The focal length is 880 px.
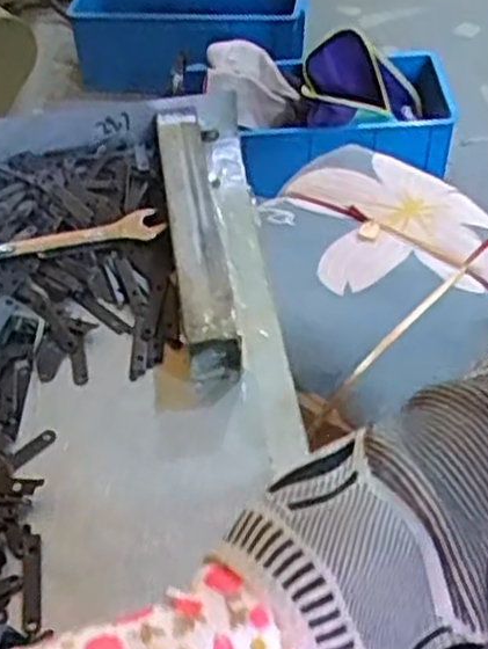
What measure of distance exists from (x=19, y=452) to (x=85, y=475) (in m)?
0.041

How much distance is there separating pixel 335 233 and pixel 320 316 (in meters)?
0.134

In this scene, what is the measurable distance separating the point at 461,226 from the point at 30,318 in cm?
59.8

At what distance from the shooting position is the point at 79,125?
640 millimetres

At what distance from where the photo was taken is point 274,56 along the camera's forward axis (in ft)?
6.681

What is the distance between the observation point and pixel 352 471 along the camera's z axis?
336 millimetres

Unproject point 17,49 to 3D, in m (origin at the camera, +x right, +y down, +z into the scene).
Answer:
(-0.421, -0.512, 1.633)

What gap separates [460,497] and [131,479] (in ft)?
0.566

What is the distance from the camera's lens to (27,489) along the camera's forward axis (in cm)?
42.2

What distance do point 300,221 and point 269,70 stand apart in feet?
3.441

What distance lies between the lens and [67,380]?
48.6 cm

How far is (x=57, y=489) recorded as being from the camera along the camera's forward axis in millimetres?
423

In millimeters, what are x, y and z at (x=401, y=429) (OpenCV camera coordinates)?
(63, 42, 350)

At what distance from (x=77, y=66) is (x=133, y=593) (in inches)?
90.52

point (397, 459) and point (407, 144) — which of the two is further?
point (407, 144)

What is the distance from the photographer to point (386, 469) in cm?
33.1

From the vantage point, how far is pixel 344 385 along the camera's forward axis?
2.803 ft

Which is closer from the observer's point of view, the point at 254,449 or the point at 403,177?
the point at 254,449

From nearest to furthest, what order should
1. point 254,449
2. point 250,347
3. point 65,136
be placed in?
point 254,449 < point 250,347 < point 65,136

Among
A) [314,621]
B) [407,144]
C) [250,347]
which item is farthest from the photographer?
[407,144]

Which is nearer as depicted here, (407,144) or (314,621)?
(314,621)

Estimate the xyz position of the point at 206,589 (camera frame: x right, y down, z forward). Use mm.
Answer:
(-13, 91, 298)

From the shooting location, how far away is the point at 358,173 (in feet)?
3.440
